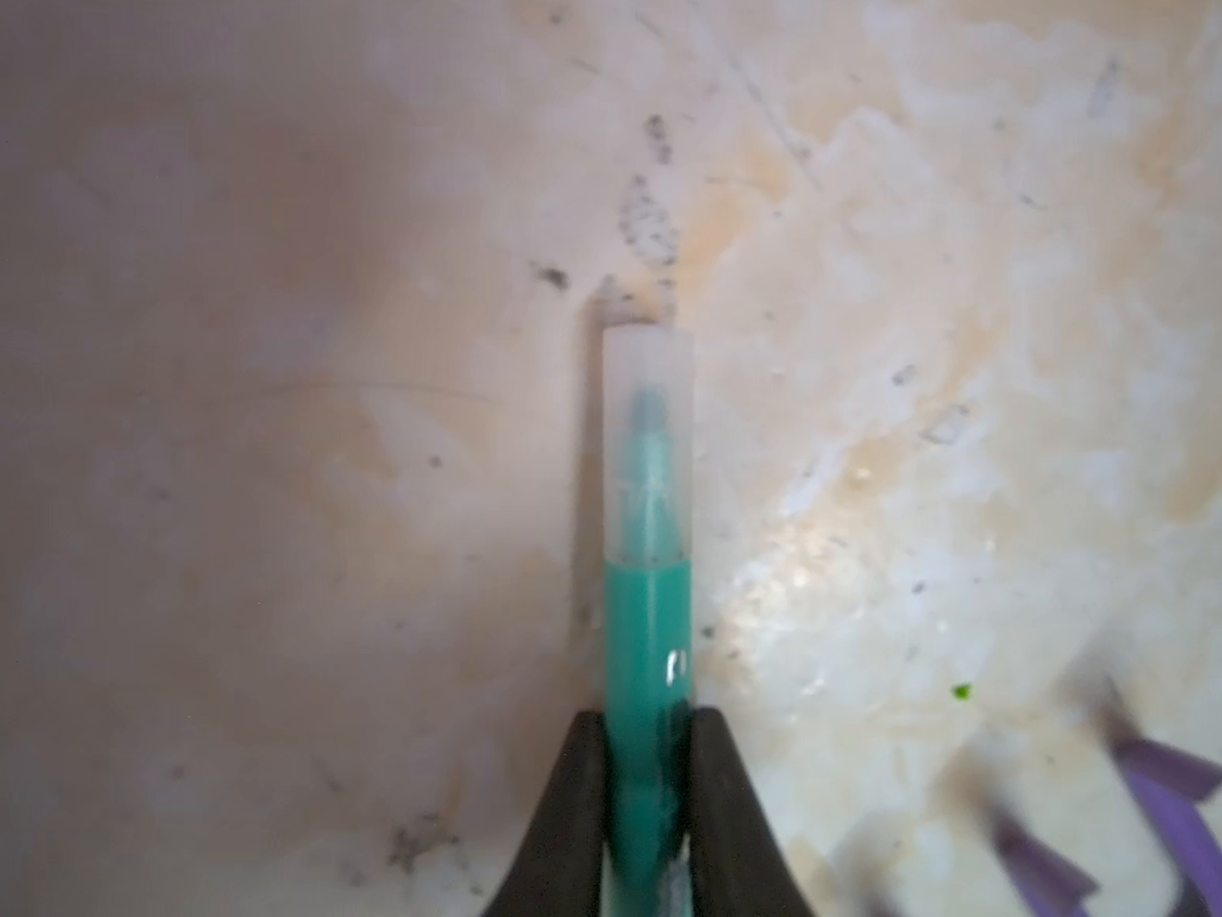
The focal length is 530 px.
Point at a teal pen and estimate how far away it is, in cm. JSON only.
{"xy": [653, 723], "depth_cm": 8.4}
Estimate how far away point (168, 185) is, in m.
0.084
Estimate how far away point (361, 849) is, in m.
0.094
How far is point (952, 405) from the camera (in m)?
0.102
